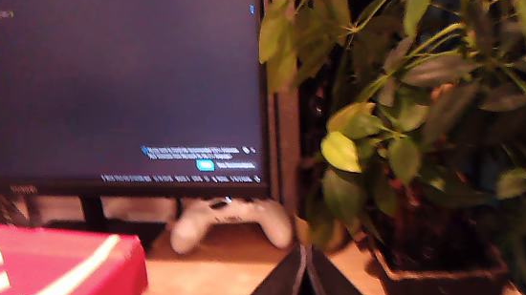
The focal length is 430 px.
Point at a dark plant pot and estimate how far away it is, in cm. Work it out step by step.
Position in the image: (476, 286)
Edge pixels: (379, 272), (507, 276)
Size in pixels = √((507 - 379)² + (276 - 272)²) = 128 px
True size ≈ 12.3 cm
Depth = focal length · true size / size in pixels = 430 · 12.3 / 128 = 41.3 cm
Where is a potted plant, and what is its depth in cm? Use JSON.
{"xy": [452, 77], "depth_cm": 36.8}
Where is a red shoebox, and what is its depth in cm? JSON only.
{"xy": [64, 289], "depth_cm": 31.2}
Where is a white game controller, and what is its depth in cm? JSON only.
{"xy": [202, 215], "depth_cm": 57.6}
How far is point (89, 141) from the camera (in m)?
0.459
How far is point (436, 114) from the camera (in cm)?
37.3
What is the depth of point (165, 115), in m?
0.440
